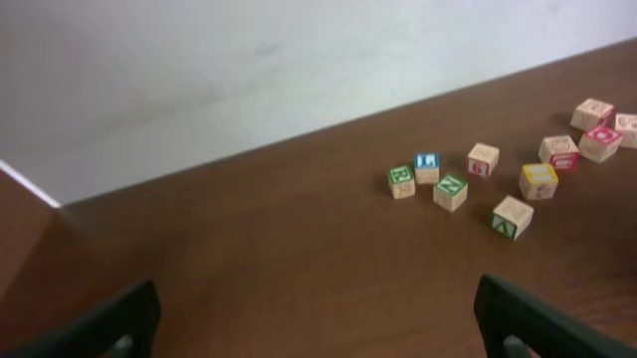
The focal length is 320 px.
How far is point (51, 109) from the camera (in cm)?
52.1
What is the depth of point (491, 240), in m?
0.374
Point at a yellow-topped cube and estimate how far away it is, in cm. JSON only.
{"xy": [538, 177], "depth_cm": 37.9}
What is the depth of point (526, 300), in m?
0.075
